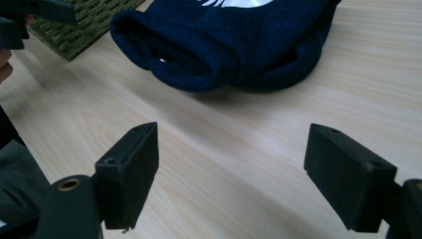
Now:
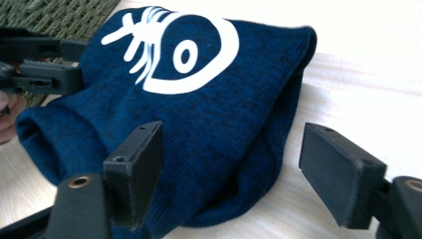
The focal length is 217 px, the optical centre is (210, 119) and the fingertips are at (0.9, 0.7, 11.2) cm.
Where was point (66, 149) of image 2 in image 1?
[167, 28]
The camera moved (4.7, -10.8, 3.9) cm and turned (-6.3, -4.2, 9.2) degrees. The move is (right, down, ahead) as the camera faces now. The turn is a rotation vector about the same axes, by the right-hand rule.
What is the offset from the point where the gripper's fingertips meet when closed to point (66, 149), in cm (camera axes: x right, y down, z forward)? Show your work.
Same point in image 1: (167, 28)
Lens distortion: small
Without the rotation = (167, 28) rotated by (6.3, 4.2, -9.2) degrees = (165, 7)
Disparity in y = 7 − 149 = -142 px
Pixels from centre = 7 − 119 = -112 px
Depth = (focal length × move down − pixels from centre × move ahead) ÷ disparity = (217 × (-10.8) − (-112) × 3.9) ÷ (-142) = (-2343.6 − (-436.8)) ÷ (-142) = -1906.8 ÷ (-142) = 13.4 cm
Right of the camera = (x − centre x) × depth ÷ focal length = (66 − 210) × 13.4 ÷ 217 = -8.9 cm
Down from the camera = (y − centre y) × depth ÷ focal length = (149 − 119) × 13.4 ÷ 217 = 1.9 cm
From the fingertips = (right, down, depth) − fingertips = (-8.9, 1.9, 13.4) − (0.9, 0.7, 11.2) = (-9.8, 1.2, 2.2) cm
Would closing now pinch that exact spot? no
